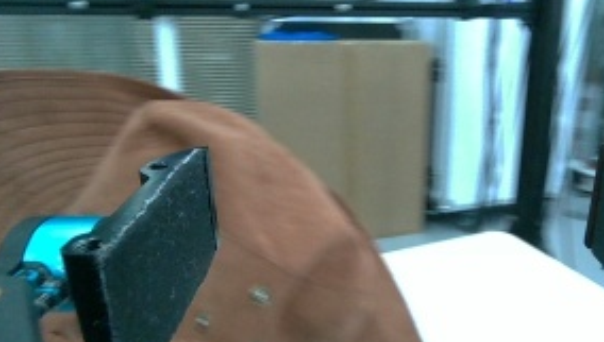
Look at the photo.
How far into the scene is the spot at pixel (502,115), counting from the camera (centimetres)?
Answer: 138.2
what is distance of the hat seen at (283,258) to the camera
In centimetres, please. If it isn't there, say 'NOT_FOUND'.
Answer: 20.7
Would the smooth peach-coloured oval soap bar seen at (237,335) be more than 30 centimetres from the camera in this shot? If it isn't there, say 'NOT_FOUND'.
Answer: NOT_FOUND
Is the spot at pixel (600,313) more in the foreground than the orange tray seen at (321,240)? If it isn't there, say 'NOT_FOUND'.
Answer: NOT_FOUND
